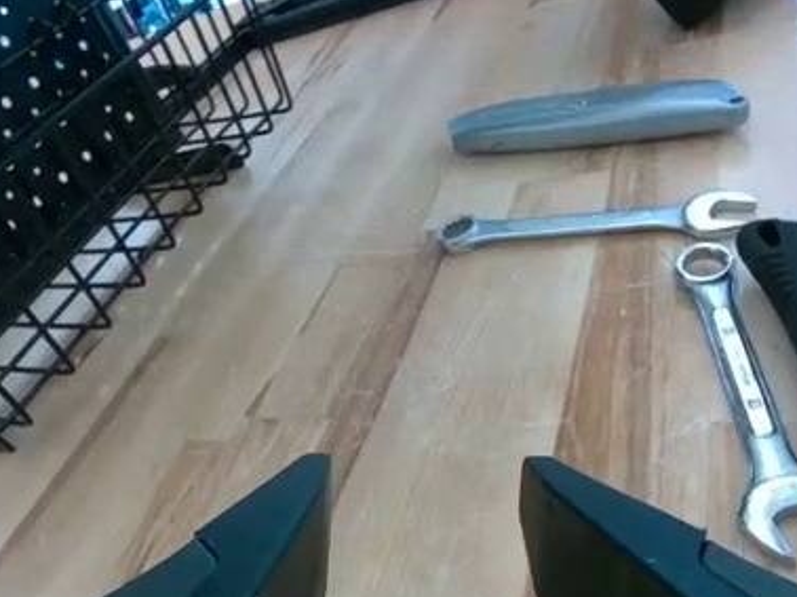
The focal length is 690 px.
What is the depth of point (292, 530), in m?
0.08
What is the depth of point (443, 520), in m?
0.21
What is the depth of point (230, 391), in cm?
30.0
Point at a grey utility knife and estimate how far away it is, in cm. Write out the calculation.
Location: (601, 117)
Edges: (449, 132), (747, 100)
Size in the image = √((747 − 449)² + (132 − 100)²) = 300 px
Actual size ≈ 14.0 cm
Distance = focal length × actual size / size in the image = 690 × 14.0 / 300 = 32.2 cm
